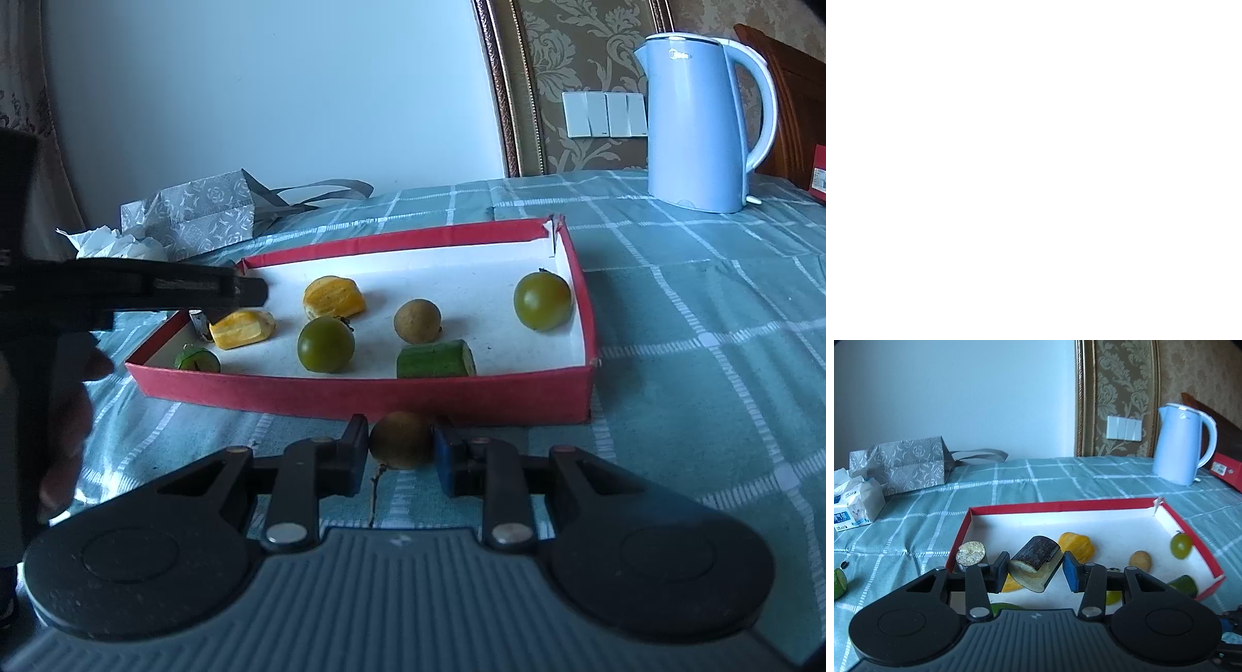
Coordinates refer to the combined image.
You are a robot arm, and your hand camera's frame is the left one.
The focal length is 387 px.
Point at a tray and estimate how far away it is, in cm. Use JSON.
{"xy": [362, 396], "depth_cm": 17.8}
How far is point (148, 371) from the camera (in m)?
0.23
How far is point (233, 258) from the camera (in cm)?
52.7
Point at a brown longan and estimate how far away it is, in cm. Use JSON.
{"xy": [402, 440], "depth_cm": 12.7}
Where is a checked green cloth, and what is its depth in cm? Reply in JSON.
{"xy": [697, 321], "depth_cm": 19.8}
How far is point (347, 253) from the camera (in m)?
0.35
